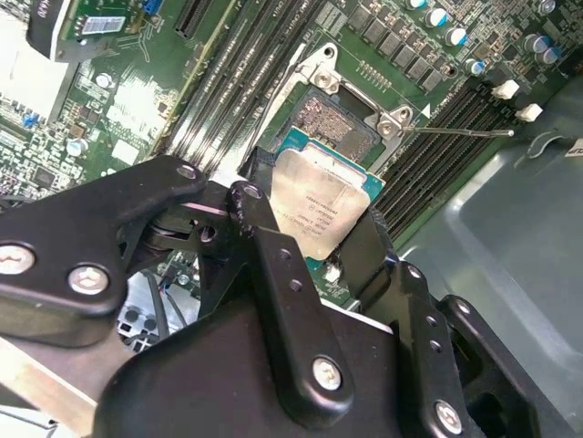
(1) How far does the surface at <550, 15> lie from the point of view of this shot, in meters? Number only.
Solution: 0.187
(2) How far is the surface at <550, 15> from the surface at <408, 276>, in meters? Number only.
Solution: 0.171
(3) Depth difference? the surface at <458, 359> vs. the surface at <426, 404>. In meters, please. Number only.
Solution: 0.039
(4) the surface at <381, 192> or the surface at <408, 276> nearer to camera
Solution: surface at <408, 276>
(5) Tell me the distance from the viewpoint to the surface at <228, 122>. In meters, please. Number only.
Solution: 0.210
